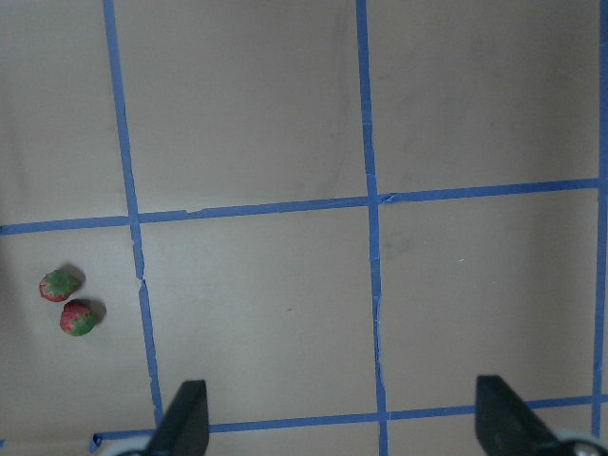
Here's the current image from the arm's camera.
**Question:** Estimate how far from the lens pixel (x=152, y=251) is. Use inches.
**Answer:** about 18.0 inches

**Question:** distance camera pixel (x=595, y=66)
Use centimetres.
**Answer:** about 43.3 centimetres

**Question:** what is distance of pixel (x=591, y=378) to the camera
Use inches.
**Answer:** about 18.9 inches

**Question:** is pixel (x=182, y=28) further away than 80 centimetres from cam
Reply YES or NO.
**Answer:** NO

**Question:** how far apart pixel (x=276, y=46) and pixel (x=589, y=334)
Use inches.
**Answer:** about 17.6 inches

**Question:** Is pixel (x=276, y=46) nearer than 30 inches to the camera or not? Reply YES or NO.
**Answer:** YES

